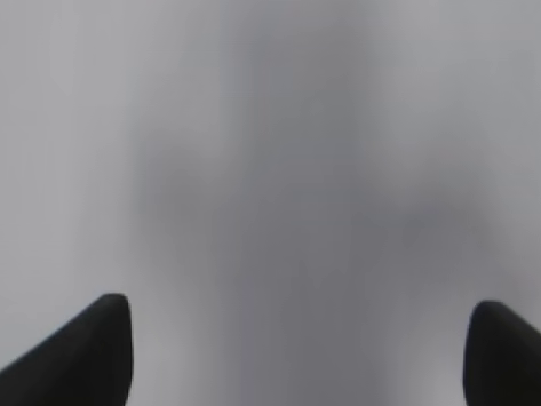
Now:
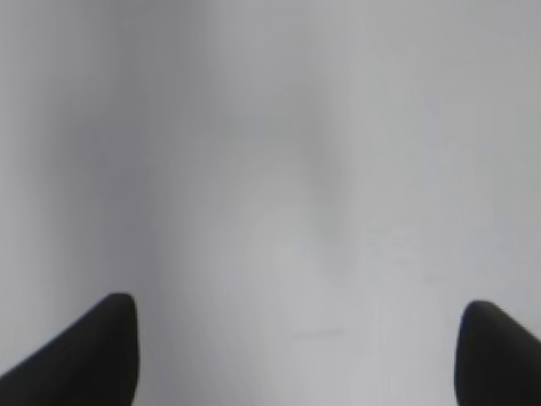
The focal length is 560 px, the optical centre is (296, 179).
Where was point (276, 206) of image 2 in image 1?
out of view
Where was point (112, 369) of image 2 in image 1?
on the gripper
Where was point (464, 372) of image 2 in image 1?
on the gripper
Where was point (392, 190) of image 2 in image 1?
out of view
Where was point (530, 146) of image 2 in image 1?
out of view
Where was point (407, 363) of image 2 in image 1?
out of view
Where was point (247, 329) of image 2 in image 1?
out of view
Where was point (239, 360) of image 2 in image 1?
out of view
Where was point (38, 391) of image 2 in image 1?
on the gripper
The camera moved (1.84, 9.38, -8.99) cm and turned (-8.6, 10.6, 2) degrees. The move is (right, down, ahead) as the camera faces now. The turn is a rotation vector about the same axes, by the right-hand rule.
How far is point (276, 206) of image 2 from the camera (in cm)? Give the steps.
Match in image 1: out of view, so can't triangulate
Depth ≈ 27.7 cm
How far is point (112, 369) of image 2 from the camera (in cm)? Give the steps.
Match in image 1: it moves with the camera, so can't triangulate
Depth ≈ 10.3 cm
